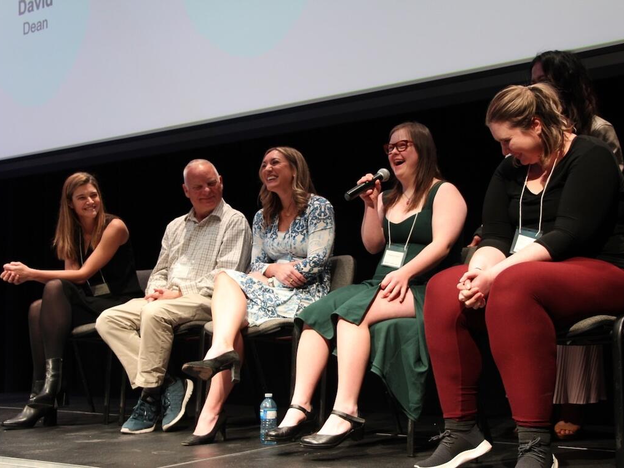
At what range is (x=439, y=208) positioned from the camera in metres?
2.47

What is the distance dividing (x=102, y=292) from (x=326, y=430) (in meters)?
1.60

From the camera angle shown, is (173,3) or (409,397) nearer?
(409,397)

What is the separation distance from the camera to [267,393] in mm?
2894

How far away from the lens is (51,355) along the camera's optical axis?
3.11 metres

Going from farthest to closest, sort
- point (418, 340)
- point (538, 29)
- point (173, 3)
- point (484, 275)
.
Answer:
point (173, 3) → point (538, 29) → point (418, 340) → point (484, 275)

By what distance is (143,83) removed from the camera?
3.82 metres

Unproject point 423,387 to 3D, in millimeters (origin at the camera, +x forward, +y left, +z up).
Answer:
(2225, -331, -455)

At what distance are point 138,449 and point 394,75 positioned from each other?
1.72 metres

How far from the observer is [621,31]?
2567 millimetres

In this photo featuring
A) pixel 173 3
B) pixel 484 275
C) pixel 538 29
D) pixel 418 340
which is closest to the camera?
pixel 484 275

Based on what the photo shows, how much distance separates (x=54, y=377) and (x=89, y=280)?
0.55 metres

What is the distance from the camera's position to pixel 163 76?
12.3 ft

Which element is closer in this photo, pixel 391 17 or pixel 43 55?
pixel 391 17

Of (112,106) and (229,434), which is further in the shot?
(112,106)

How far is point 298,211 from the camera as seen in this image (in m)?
2.97

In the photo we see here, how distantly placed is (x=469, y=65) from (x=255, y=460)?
5.45 ft

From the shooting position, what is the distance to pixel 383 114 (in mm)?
3284

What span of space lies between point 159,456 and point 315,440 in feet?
1.70

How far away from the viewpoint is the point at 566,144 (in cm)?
206

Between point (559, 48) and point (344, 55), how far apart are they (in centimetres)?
90

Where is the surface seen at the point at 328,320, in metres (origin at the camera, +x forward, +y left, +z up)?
(2.40, -0.05, -0.27)

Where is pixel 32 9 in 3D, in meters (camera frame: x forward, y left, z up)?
(4.24, 1.57, 1.26)
